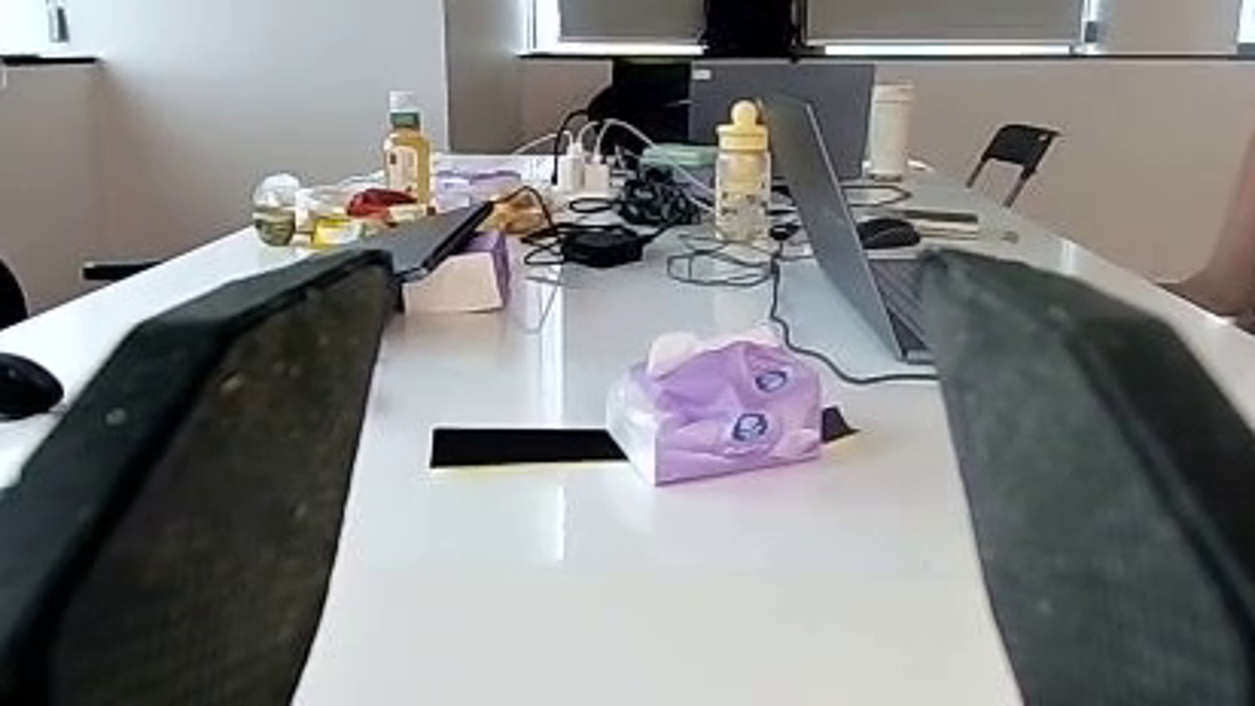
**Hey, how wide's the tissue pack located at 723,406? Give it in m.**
0.083

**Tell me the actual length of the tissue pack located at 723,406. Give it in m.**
0.144

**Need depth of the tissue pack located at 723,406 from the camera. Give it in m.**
0.571

